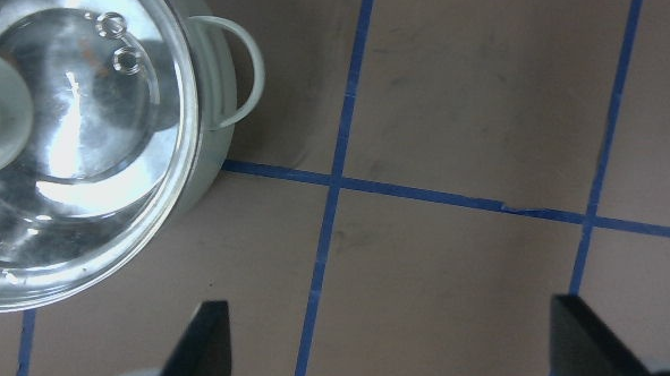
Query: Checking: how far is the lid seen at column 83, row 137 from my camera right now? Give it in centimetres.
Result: 40.3 cm.
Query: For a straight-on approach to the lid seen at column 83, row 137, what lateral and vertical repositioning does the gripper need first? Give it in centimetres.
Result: 21.5 cm left, 1.9 cm up.
